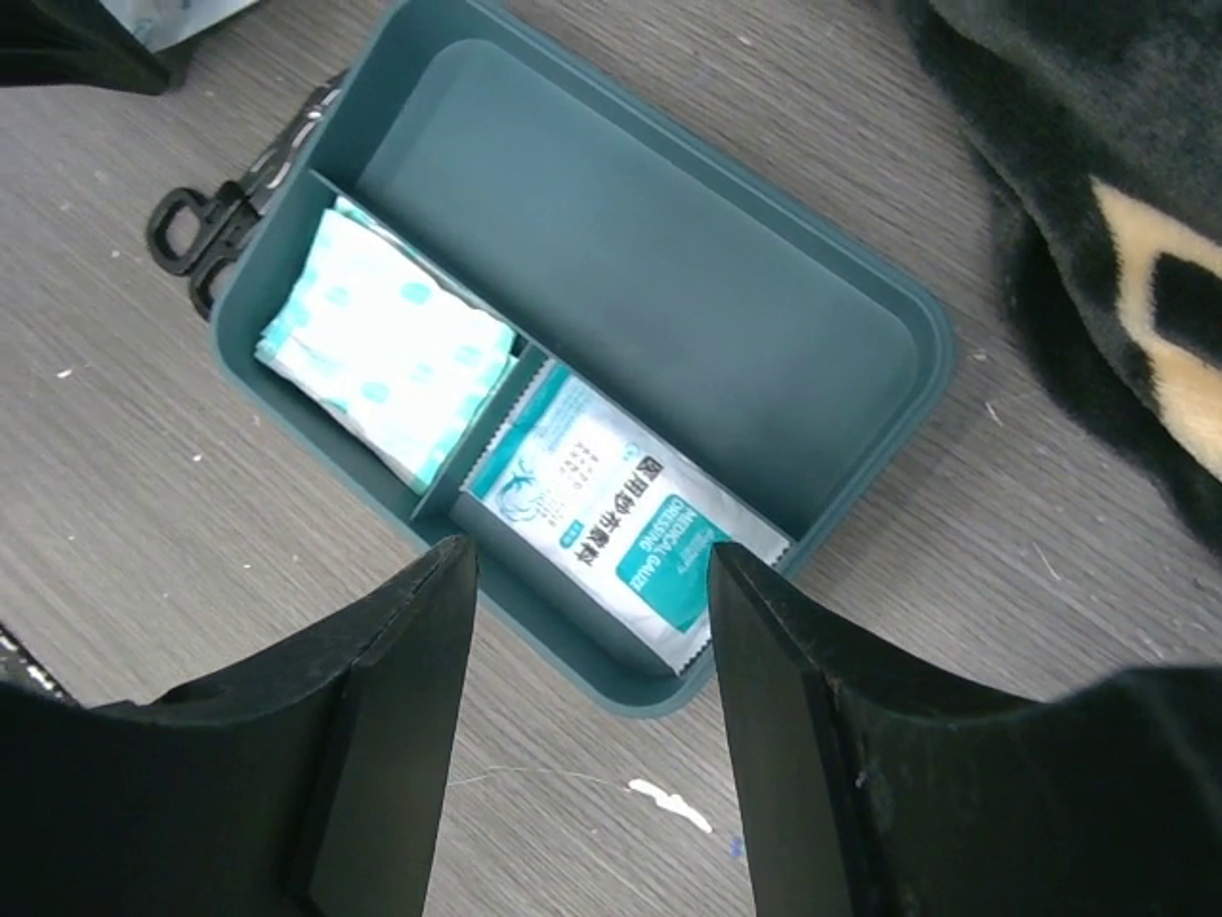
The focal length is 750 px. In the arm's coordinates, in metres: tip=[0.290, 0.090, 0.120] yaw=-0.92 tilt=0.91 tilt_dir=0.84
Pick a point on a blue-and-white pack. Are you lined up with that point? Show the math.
Blue-and-white pack: pixel (575, 476)
Spot straight below the gripper: (665, 526)
Error right in the image ≈ -0.031 m
Error up in the image ≈ 0.016 m
Image right, in the arm's axes = (cos(yaw), sin(yaw)) = (cos(-0.92), sin(-0.92)) = (0.606, -0.796)
Image up, in the arm's axes = (-sin(yaw), cos(yaw)) = (0.796, 0.606)
Move = error right · image right + error up · image up = -0.031 · (0.606, -0.796) + 0.016 · (0.796, 0.606) = (-0.006, 0.034) m
Target = tip + move = (0.290, 0.090) + (-0.006, 0.034) = (0.284, 0.124) m
Distance to move = √((-0.006)² + 0.034²) = 0.035 m
Lined up (within 0.02 m)? 0.035 ≥ 0.02, so no
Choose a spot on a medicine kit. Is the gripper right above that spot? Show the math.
Medicine kit: pixel (707, 371)
Spot straight below the gripper: (665, 526)
Error right in the image ≈ 0.012 m
Error up in the image ≈ 0.051 m
Image right, in the arm's axes = (cos(yaw), sin(yaw)) = (cos(-0.92), sin(-0.92)) = (0.606, -0.796)
Image up, in the arm's axes = (-sin(yaw), cos(yaw)) = (0.796, 0.606)
Move = error right · image right + error up · image up = 0.012 · (0.606, -0.796) + 0.051 · (0.796, 0.606) = (0.048, 0.021) m
Target = tip + move = (0.290, 0.090) + (0.048, 0.021) = (0.338, 0.111) m
Distance to move = √(0.048² + 0.021²) = 0.052 m
Lined up (within 0.02 m)? 0.052 ≥ 0.02, so no
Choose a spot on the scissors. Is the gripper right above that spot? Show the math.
Scissors: pixel (226, 214)
Spot straight below the gripper: (665, 526)
Error right in the image ≈ -0.173 m
Error up in the image ≈ 0.119 m
Image right, in the arm's axes = (cos(yaw), sin(yaw)) = (cos(-0.92), sin(-0.92)) = (0.606, -0.796)
Image up, in the arm's axes = (-sin(yaw), cos(yaw)) = (0.796, 0.606)
Move = error right · image right + error up · image up = -0.173 · (0.606, -0.796) + 0.119 · (0.796, 0.606) = (-0.010, 0.210) m
Target = tip + move = (0.290, 0.090) + (-0.010, 0.210) = (0.280, 0.300) m
Distance to move = √((-0.010)² + 0.210²) = 0.210 m
Lined up (within 0.02 m)? 0.210 ≥ 0.02, so no
